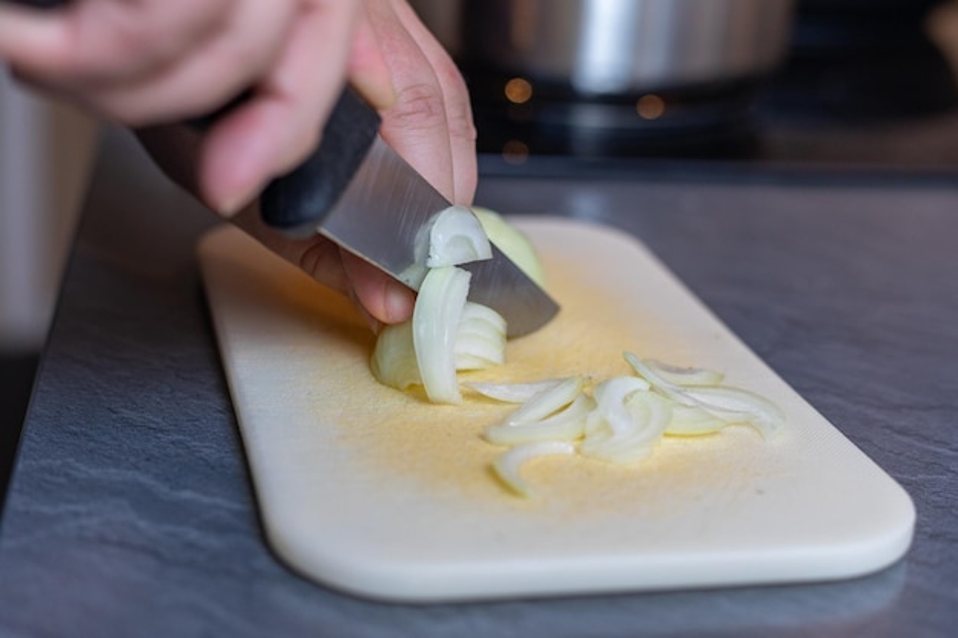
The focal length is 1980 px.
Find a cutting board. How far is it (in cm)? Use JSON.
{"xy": [579, 517], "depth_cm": 64.8}
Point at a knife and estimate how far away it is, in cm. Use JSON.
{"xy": [387, 213], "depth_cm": 72.3}
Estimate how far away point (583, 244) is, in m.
0.930
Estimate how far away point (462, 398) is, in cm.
73.7
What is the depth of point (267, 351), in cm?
77.1
